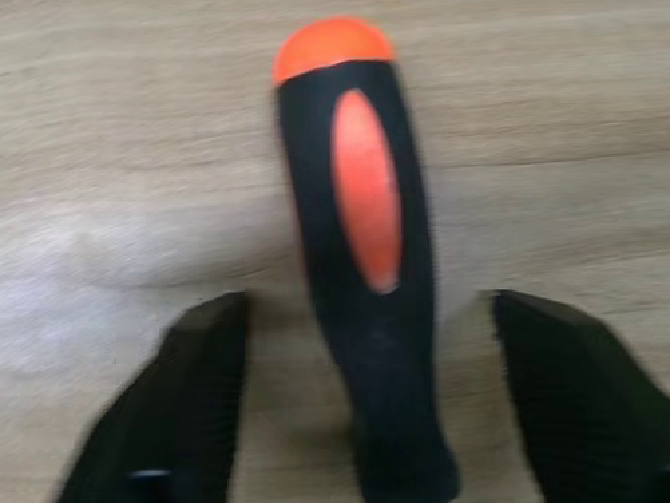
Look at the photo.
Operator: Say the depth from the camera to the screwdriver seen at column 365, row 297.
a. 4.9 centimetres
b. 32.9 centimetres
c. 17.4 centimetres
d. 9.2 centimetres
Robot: d
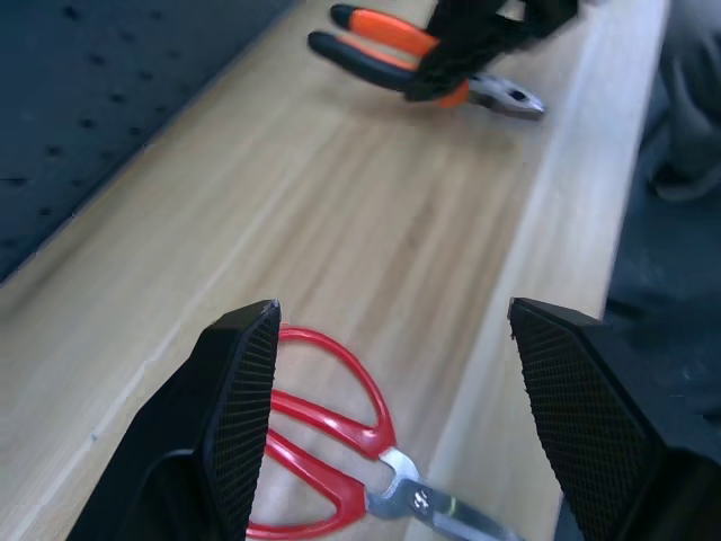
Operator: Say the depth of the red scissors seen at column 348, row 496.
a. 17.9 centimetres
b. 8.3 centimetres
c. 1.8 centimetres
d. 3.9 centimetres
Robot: a
